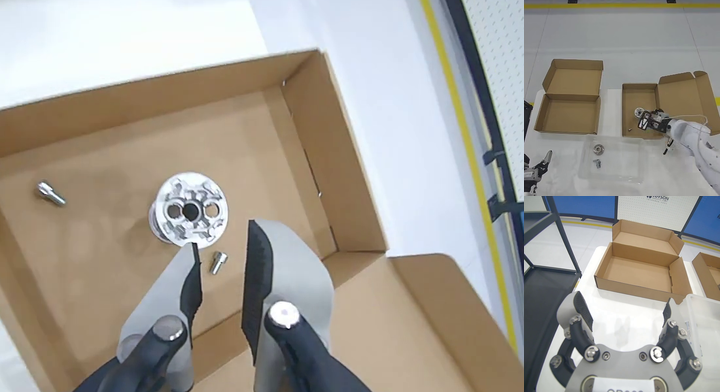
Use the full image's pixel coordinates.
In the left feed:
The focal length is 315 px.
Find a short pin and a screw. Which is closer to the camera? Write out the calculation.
Short pin: pixel (217, 262), depth ~ 30.0 cm
Screw: pixel (49, 195), depth ~ 23.4 cm
Comparison: 23.4 < 30.0
Closer to the camera: screw
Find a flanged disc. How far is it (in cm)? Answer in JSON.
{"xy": [186, 211], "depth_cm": 23.9}
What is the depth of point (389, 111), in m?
1.384
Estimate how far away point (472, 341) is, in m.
0.280
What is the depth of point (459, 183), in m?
1.597
